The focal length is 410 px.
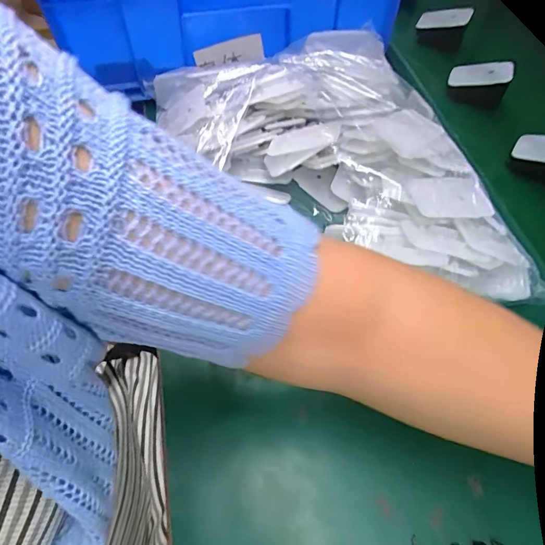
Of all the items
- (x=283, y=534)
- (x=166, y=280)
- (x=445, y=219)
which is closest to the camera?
(x=166, y=280)

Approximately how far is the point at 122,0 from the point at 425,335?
43.3 cm

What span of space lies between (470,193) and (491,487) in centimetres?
22.6

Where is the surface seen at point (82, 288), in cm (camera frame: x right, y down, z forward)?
(-6.5, 0.5, 14.0)

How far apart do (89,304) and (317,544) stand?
0.717 feet

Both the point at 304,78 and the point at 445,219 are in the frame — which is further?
the point at 304,78

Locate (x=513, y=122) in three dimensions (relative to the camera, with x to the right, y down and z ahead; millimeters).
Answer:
(296, -184, 502)

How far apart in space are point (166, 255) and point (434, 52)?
666mm

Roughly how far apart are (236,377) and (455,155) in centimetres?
26.9

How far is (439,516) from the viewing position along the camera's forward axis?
0.263 m

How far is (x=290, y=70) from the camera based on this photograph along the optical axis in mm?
397

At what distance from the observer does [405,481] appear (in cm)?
27.5

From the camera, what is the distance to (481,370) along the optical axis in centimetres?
18.1

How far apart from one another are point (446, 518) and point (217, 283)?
0.762 ft

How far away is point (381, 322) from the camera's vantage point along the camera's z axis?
0.181 metres

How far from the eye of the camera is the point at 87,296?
0.143m

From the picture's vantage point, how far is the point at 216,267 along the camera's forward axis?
15.0 cm

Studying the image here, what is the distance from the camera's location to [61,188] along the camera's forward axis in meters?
0.122

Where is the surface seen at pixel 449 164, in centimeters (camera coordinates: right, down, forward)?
(15.3, -9.3, 35.4)

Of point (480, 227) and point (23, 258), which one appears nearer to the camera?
point (23, 258)

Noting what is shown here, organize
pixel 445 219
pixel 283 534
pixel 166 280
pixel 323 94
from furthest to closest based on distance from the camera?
pixel 323 94 > pixel 445 219 > pixel 283 534 > pixel 166 280

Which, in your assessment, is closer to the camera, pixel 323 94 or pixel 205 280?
pixel 205 280

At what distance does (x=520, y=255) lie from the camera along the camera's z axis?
0.347 m
